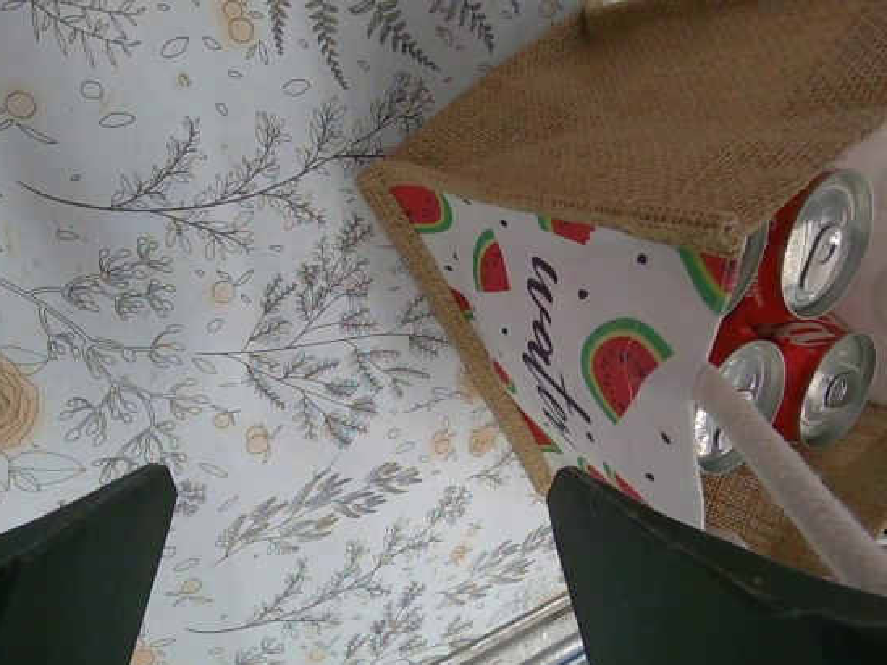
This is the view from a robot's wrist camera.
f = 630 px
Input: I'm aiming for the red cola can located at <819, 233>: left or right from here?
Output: right
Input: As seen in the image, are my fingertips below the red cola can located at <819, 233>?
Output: yes
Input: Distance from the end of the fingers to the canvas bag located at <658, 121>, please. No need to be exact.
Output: about 160mm
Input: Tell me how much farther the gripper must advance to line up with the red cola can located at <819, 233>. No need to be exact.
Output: about 105mm
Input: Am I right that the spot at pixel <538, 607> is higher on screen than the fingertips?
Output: no
